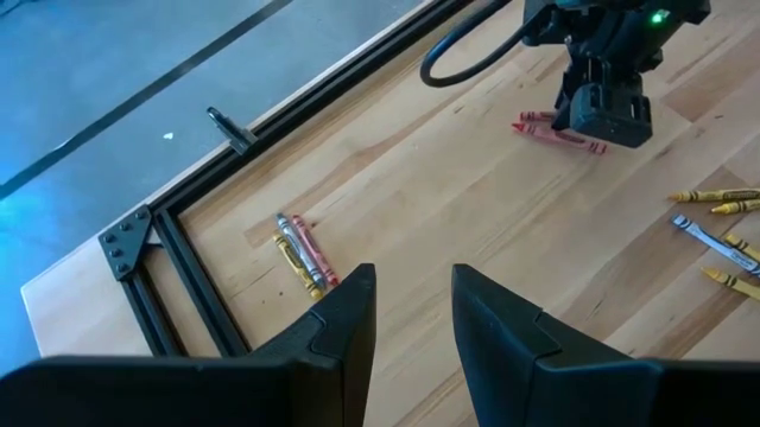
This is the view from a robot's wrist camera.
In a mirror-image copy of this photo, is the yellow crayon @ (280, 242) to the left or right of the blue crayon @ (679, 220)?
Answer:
right
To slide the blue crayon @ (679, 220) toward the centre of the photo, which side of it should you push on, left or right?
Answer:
right
